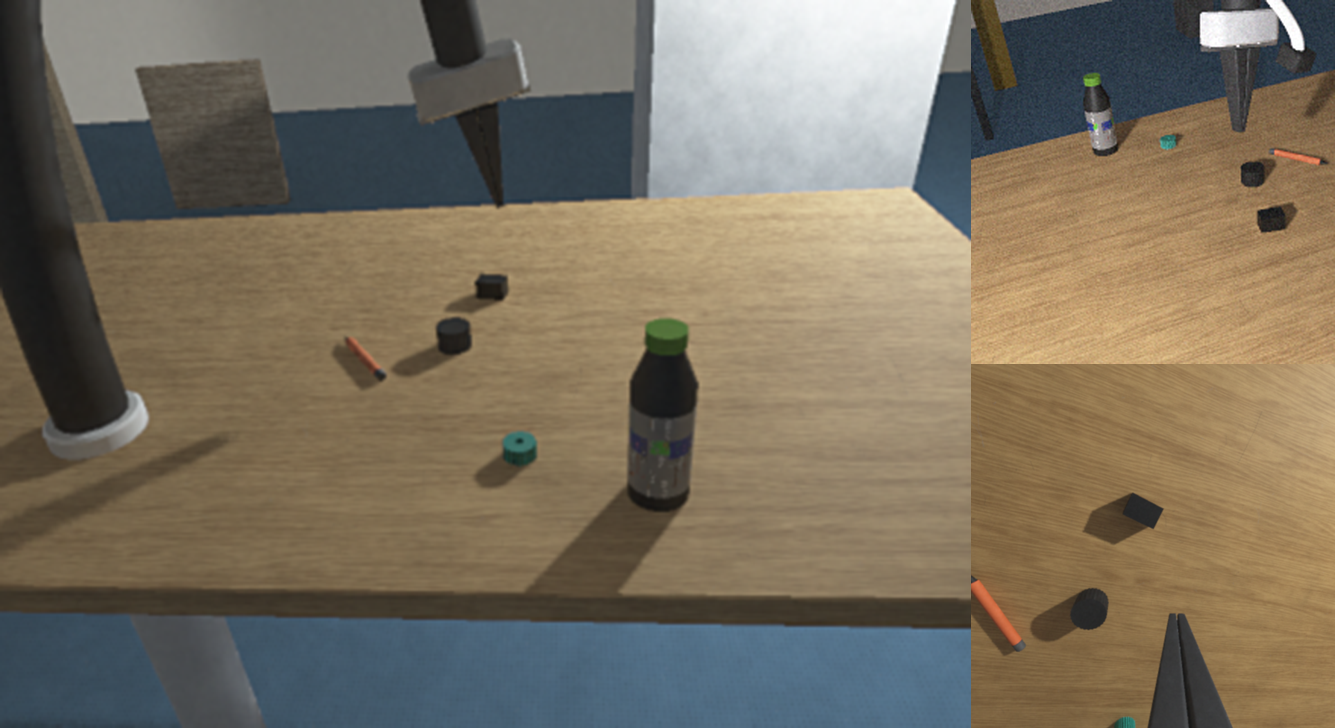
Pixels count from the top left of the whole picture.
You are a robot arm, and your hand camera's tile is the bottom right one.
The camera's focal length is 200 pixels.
Please give the three-axis offset from the jaws to the block.
[a] left by 2.7cm, down by 4.2cm and forward by 11.3cm
[b] right by 2.7cm, down by 4.2cm and forward by 11.3cm
[c] right by 2.7cm, up by 4.2cm and forward by 11.3cm
[d] left by 2.7cm, up by 4.2cm and forward by 11.3cm
[d] left by 2.7cm, up by 4.2cm and forward by 11.3cm
Say the depth of the gear.
[a] 28.6cm
[b] 45.4cm
[a] 28.6cm
depth from camera for the pen
[a] 35.8cm
[b] 21.5cm
[c] 59.4cm
[b] 21.5cm
How far apart sideways are the gripper tips and the gear, and in what direction?
[a] left by 6.0cm
[b] right by 6.0cm
[a] left by 6.0cm
From the wrist camera, does the cap show up left or right of the gripper?
[a] right
[b] left
[b] left
